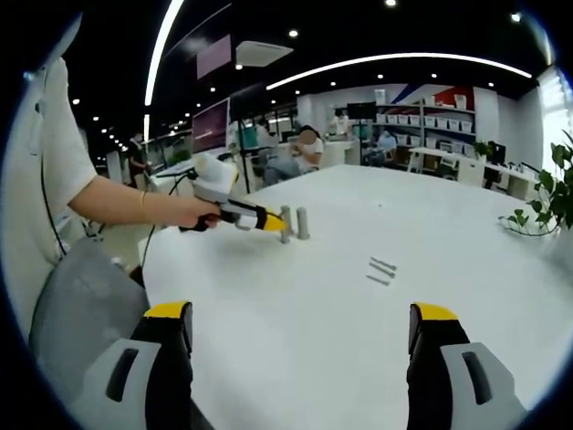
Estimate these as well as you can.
The offset in depth of the point at (353, 99) relative to the point at (431, 146) is 115 cm.
Given the point at (411, 116) and the point at (170, 147), the farther one from the lens is the point at (170, 147).
The estimated distance from the point at (170, 147) to the point at (321, 144) is 431 cm.
Of the point at (321, 144) and the point at (296, 218), the one sitting further away is the point at (321, 144).
The 3D distance between the point at (333, 284) and the point at (431, 146) comes to 521 cm.
From the point at (353, 99) to the point at (411, 116) it is 181 cm.
From the viewpoint of this photo, the point at (333, 284) is 27 cm away.
